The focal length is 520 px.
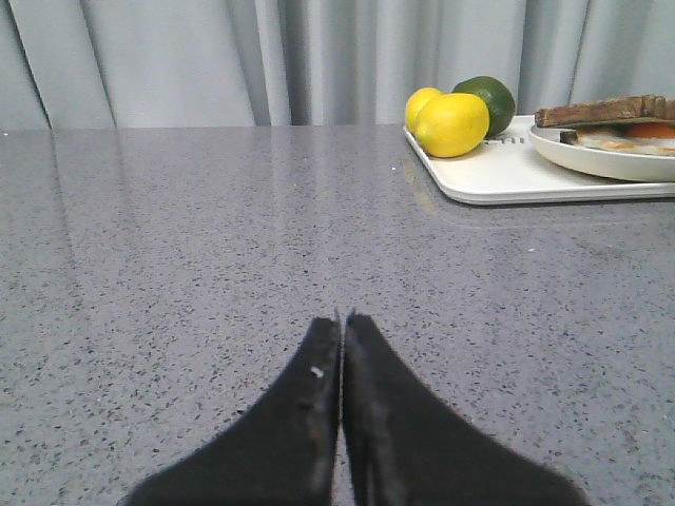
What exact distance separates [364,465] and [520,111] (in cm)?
71.1

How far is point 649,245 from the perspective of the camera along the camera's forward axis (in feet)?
1.116

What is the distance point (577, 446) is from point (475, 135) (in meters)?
0.370

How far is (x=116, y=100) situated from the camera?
700mm

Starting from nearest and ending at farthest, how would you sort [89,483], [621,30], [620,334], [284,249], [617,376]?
[89,483] → [617,376] → [620,334] → [284,249] → [621,30]

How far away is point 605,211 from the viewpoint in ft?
1.303

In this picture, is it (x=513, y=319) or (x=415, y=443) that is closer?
(x=415, y=443)

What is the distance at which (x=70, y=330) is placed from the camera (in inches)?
10.74

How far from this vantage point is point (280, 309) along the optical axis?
0.929 ft

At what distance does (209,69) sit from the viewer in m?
0.674

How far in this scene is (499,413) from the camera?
0.208 meters

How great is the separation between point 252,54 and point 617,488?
0.639 metres

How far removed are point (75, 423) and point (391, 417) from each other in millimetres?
187

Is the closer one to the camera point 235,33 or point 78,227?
point 78,227

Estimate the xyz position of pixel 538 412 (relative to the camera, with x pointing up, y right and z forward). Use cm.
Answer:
(-7.3, 8.0, 20.8)

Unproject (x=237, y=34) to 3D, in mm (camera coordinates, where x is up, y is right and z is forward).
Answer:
(253, -130, 674)

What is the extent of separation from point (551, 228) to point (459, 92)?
267 mm

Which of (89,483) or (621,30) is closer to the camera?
(89,483)

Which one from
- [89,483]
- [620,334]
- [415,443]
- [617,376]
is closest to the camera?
[415,443]

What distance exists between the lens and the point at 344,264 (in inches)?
12.95

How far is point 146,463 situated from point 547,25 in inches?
26.47

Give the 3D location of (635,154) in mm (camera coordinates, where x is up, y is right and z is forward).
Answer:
(63, 250, 439)

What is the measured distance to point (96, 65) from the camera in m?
0.678
